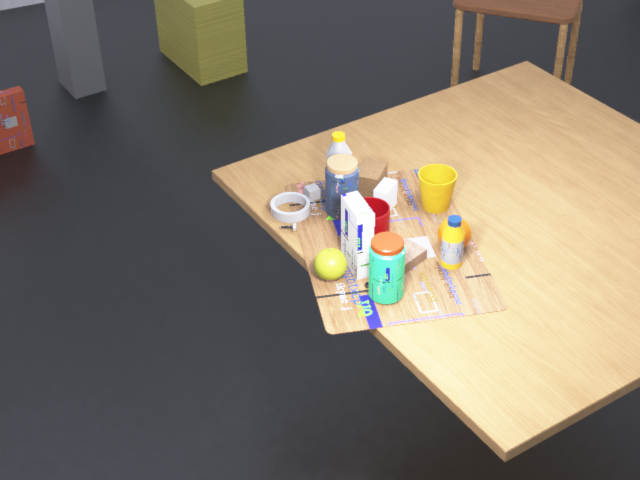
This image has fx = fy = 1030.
the box at 356,233 depth (from camera) (m) ... 2.17
the surface at 210,475 vs the surface at 383,262 nearer camera ... surface at 383,262
range to the bottle at 452,243 (m) ... 2.22
measured depth of the surface at 397,260 (m) ... 2.10
